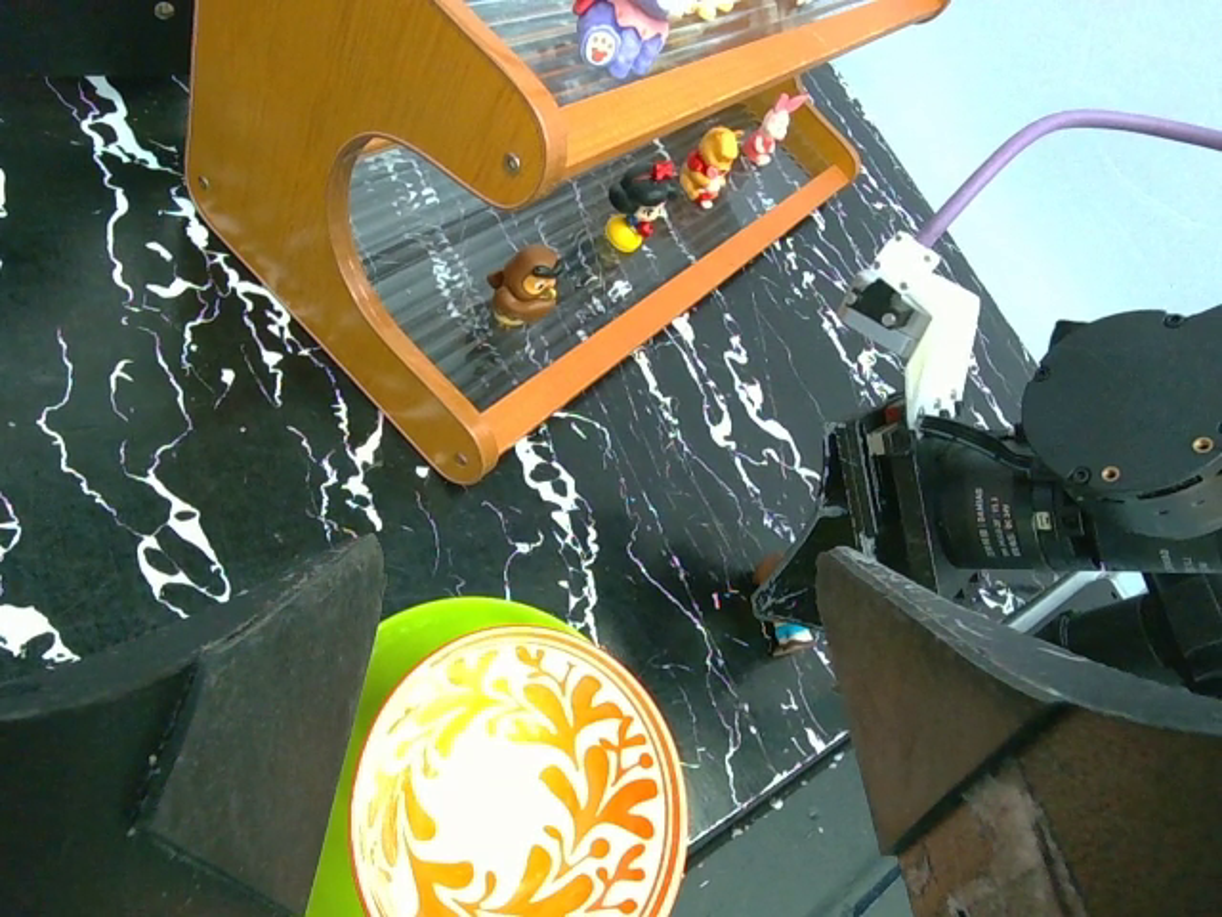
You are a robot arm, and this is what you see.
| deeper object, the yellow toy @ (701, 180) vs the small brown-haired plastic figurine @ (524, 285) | The yellow toy |
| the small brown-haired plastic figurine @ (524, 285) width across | 3.0 cm |
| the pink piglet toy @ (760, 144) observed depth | 56.1 cm |
